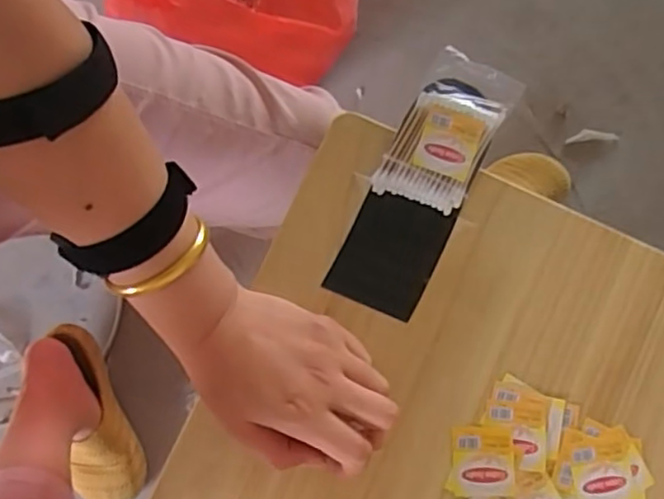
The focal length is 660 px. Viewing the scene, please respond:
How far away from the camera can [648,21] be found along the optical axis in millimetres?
997

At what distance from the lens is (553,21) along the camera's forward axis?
3.278ft

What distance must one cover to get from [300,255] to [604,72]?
2.426 ft

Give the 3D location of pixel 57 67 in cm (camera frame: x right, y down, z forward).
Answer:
(-11.9, -7.9, 28.7)

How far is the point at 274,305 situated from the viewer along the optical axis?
42.2 cm

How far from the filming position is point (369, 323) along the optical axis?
44.2 cm

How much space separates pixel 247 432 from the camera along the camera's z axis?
40.1cm

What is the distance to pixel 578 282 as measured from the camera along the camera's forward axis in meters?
0.45

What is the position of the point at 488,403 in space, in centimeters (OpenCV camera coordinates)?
(10.3, 10.1, 43.3)

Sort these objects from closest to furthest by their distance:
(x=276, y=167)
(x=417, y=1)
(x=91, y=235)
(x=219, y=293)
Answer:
(x=91, y=235) < (x=219, y=293) < (x=276, y=167) < (x=417, y=1)

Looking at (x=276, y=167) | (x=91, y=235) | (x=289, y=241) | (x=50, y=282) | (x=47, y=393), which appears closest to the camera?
(x=91, y=235)

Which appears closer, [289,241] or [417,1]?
[289,241]

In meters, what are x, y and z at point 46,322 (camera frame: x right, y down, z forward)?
(-0.393, 0.101, 0.913)

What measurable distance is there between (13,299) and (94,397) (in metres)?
0.20

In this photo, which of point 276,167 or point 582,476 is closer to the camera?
point 582,476

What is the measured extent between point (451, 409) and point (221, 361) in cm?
15.4

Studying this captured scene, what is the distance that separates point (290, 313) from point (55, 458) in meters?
0.42

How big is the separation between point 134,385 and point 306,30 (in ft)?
1.76

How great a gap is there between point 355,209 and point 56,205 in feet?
0.66

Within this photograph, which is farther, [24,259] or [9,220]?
[24,259]

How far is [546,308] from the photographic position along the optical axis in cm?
44.5

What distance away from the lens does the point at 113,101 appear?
310mm

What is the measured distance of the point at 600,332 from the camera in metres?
0.45
